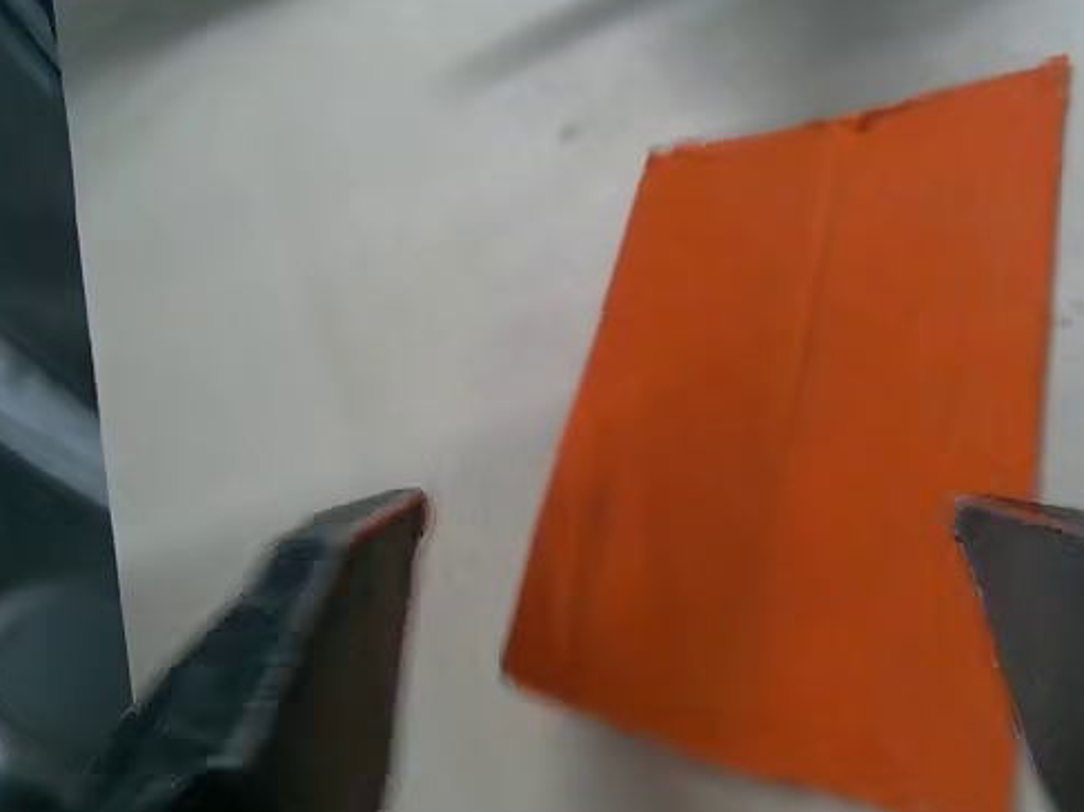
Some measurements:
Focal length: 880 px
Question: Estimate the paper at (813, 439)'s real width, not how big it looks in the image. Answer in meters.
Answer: approx. 0.072 m

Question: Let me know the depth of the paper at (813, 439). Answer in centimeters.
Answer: approx. 13.3 cm

